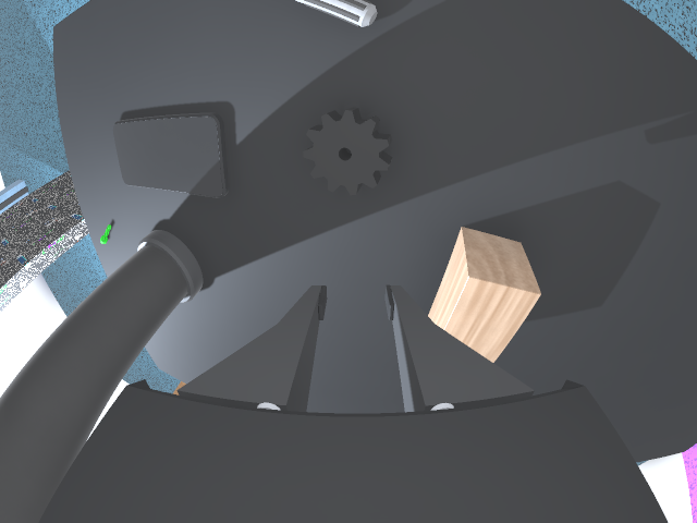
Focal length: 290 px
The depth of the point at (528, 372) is 255 millimeters.
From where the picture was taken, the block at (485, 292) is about 148 millimeters away.
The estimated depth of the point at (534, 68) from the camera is 117 millimeters.
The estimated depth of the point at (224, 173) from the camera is 205 millimeters.
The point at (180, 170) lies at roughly 209 millimeters from the camera.
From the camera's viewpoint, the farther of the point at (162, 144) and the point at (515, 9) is the point at (162, 144).
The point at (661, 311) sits 168 millimeters from the camera.
